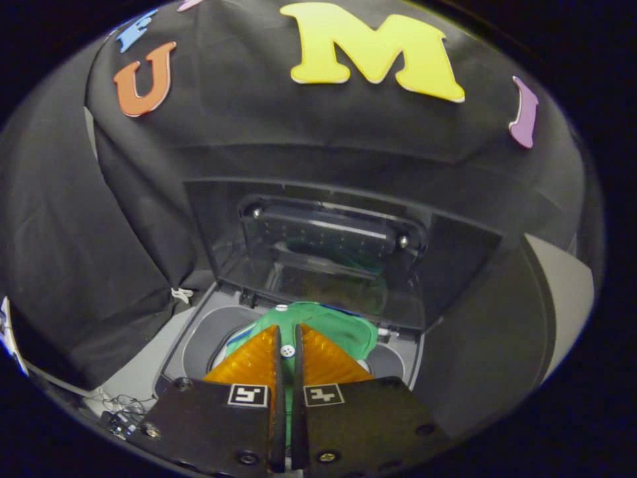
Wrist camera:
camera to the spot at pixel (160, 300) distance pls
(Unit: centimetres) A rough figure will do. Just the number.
92
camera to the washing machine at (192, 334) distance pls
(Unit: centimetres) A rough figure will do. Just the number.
25
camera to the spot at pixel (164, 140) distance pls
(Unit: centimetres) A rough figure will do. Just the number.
46
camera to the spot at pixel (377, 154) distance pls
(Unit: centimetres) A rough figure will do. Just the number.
44
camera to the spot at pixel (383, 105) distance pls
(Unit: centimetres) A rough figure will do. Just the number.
35
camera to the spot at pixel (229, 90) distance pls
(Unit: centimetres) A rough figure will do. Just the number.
35
